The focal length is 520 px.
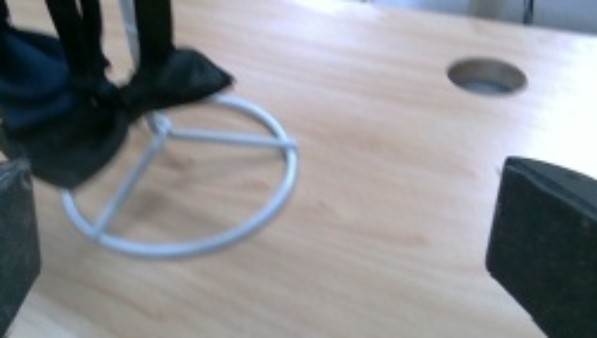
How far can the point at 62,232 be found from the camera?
0.845 feet

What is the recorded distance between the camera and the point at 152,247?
247 mm

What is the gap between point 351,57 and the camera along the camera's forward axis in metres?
0.387

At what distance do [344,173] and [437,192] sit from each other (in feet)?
0.159

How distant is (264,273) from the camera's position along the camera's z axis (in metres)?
0.242

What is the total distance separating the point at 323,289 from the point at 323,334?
2.2cm

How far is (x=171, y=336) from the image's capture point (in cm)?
21.6

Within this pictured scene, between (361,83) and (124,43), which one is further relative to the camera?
(124,43)

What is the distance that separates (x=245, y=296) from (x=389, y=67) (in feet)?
0.701

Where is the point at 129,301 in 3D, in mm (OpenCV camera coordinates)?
(-77, 61, 228)

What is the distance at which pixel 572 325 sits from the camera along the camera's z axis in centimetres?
8.5

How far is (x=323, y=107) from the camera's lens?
1.116 ft

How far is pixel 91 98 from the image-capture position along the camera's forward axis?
0.610ft

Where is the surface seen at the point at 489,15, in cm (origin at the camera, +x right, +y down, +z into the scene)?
(52.0, -42.9, 150.6)

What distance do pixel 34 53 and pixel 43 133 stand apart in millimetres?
31

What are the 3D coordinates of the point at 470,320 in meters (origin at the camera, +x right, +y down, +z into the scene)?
(0.070, 0.063, 0.227)

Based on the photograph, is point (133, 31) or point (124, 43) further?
point (124, 43)

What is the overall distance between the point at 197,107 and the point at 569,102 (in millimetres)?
232

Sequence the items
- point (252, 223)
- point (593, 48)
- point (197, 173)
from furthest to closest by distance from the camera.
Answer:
point (593, 48) > point (197, 173) > point (252, 223)

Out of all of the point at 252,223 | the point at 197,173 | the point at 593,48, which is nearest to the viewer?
the point at 252,223

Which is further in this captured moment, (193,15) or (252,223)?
(193,15)

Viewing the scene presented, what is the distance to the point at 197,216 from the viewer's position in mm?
269

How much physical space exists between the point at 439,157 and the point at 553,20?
5.646 ft
